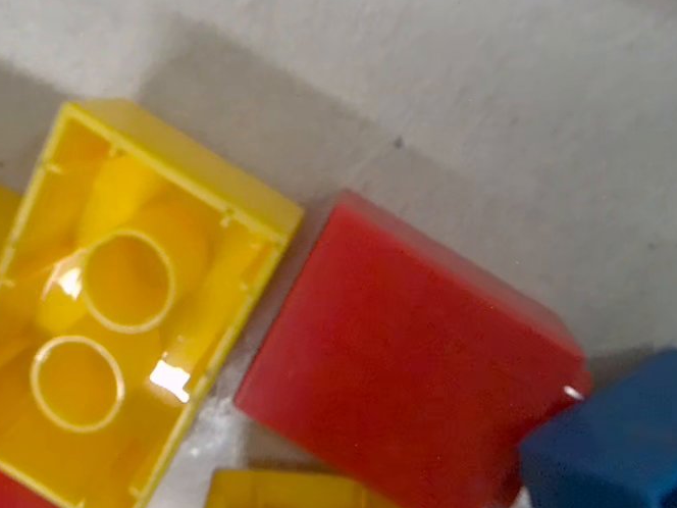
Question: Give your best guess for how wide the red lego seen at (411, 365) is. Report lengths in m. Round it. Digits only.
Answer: 0.04

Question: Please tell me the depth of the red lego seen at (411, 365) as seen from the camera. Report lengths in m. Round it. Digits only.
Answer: 0.10

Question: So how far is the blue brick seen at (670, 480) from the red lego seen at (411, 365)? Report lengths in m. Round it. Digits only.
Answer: 0.03

